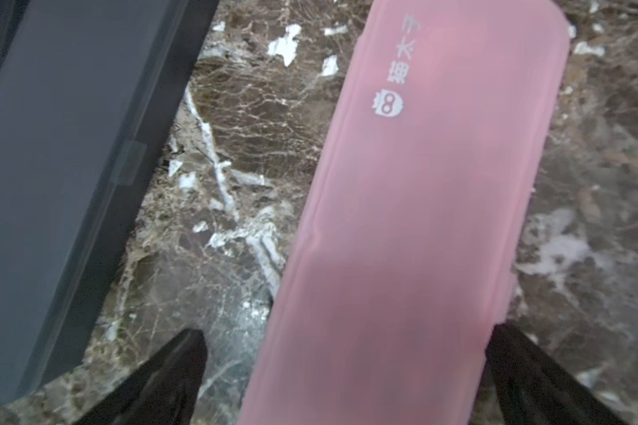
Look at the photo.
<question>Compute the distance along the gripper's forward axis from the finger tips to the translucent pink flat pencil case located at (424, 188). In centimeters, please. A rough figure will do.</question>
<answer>Around 3 centimeters to go.</answer>
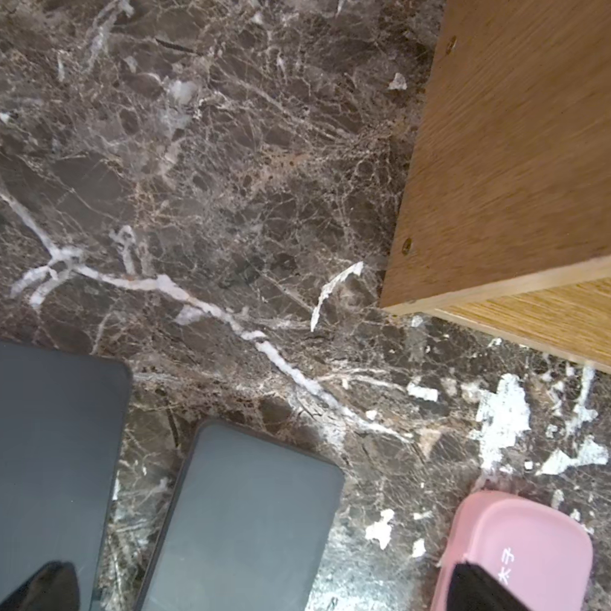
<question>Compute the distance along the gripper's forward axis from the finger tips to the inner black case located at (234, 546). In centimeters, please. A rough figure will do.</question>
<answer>Around 5 centimeters to go.</answer>
